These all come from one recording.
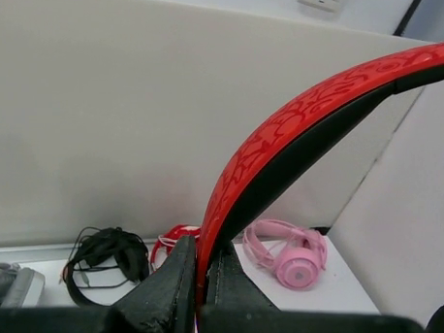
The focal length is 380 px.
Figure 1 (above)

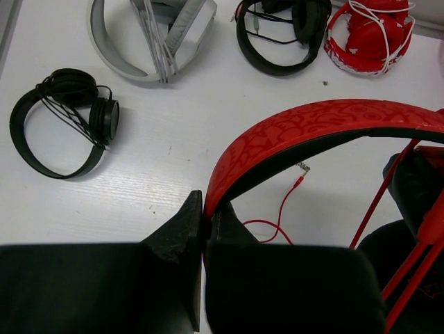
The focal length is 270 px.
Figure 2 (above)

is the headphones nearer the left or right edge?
Left.

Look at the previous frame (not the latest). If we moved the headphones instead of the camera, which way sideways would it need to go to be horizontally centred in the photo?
Left.

